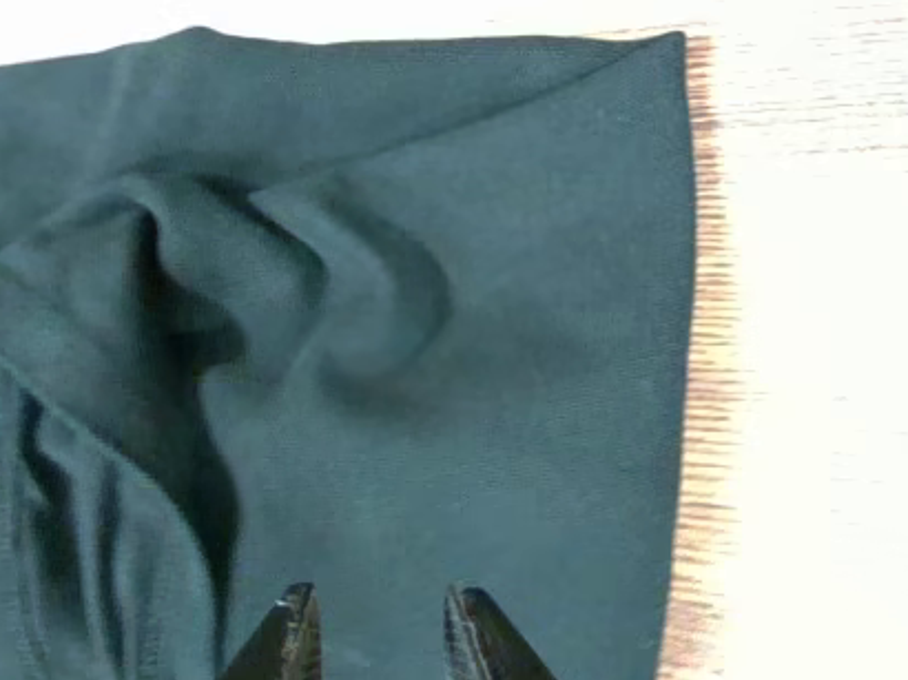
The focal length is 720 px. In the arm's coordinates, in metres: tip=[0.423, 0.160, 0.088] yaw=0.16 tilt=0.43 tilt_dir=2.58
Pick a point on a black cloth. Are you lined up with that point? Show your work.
Black cloth: pixel (195, 313)
Where the gripper would land: (518, 445)
Error right in the picture ≈ -0.087 m
Error up in the picture ≈ 0.030 m
Picture right, in the arm's axes = (cos(yaw), sin(yaw)) = (cos(0.16), sin(0.16)) = (0.987, 0.159)
Picture up, in the arm's axes = (-sin(yaw), cos(yaw)) = (-0.159, 0.987)
Move = error right × picture right + error up × picture up = -0.087 × (0.987, 0.159) + 0.030 × (-0.159, 0.987) = (-0.091, 0.016) m
Target = tip + move = (0.423, 0.160) + (-0.091, 0.016) = (0.332, 0.176) m
Distance to move = √((-0.091)² + 0.016²) = 0.092 m
Lined up (within 0.02 m)? 0.092 ≥ 0.02, so no
